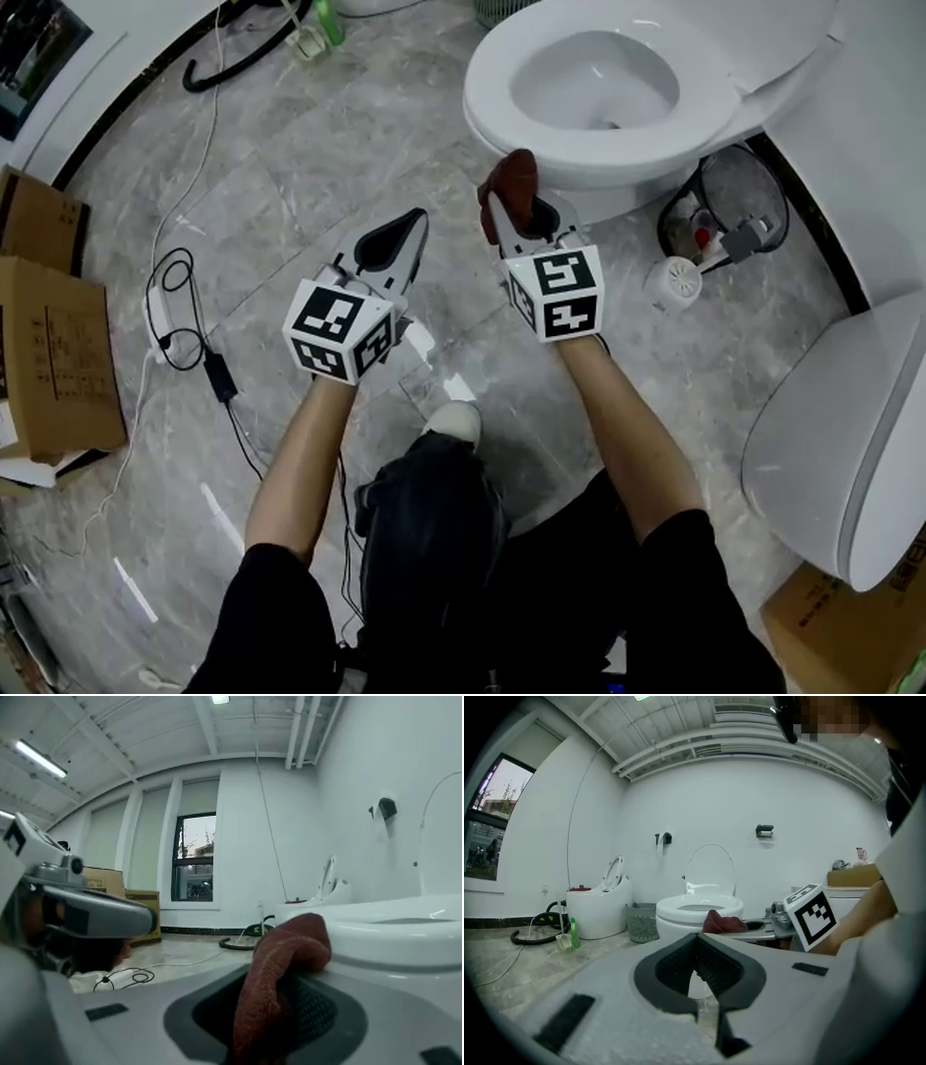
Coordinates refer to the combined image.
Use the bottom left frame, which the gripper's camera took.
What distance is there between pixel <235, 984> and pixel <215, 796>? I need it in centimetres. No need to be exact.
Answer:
around 267 cm
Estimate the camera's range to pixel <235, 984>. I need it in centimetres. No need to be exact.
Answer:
around 8 cm
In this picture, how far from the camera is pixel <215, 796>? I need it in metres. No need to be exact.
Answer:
around 2.31 m
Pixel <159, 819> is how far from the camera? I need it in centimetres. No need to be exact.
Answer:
around 242 cm
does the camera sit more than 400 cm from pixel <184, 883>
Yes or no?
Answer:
no
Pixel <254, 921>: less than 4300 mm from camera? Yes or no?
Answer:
yes
